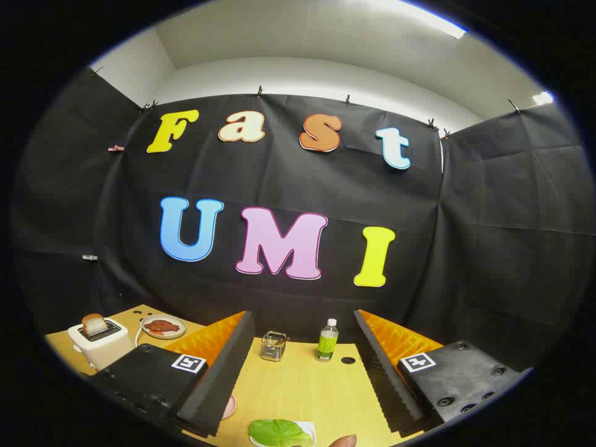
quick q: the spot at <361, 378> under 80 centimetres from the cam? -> yes
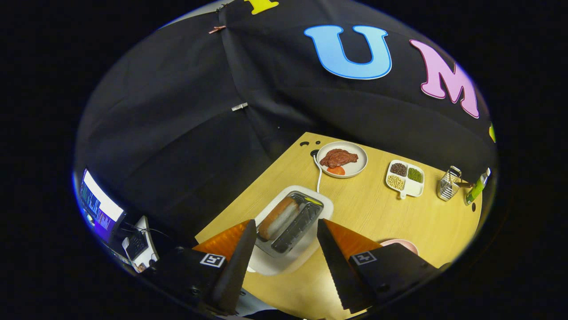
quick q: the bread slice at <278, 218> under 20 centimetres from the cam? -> no
